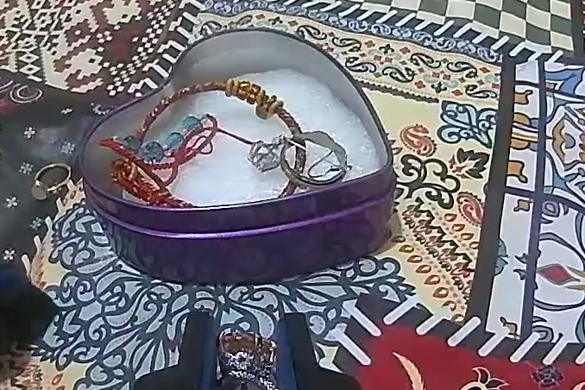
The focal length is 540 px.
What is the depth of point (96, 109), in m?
0.257
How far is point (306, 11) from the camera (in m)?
0.263
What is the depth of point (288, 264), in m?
0.163
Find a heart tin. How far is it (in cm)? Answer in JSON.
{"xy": [244, 223], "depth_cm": 15.2}
